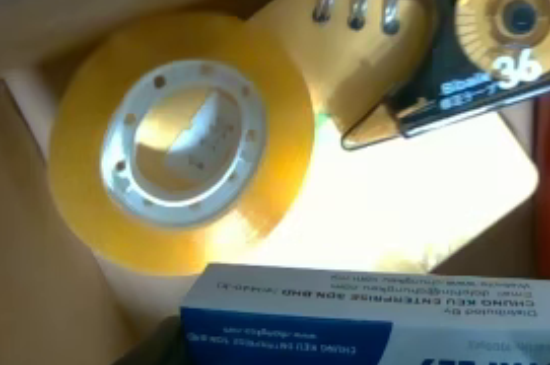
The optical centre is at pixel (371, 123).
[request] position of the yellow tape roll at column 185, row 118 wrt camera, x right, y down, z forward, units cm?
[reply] -4.0, -0.1, 14.1
